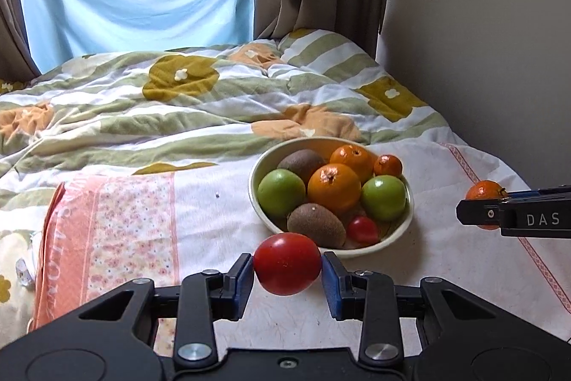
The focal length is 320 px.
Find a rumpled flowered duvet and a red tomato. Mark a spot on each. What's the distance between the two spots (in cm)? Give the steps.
Rumpled flowered duvet: pixel (165, 98), depth: about 87.4 cm
Red tomato: pixel (287, 263), depth: about 13.6 cm
Difference across the image: about 47.7 cm
Depth difference = 87.4 - 13.6 = 73.8 cm
Distance = sqrt(difference across the image^2 + depth difference^2) = sqrt(47.7^2 + 73.8^2) = 87.9 cm
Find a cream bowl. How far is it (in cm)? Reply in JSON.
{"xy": [402, 226], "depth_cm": 32.9}
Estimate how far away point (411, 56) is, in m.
1.216
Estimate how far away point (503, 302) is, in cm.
29.2
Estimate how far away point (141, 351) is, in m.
0.058
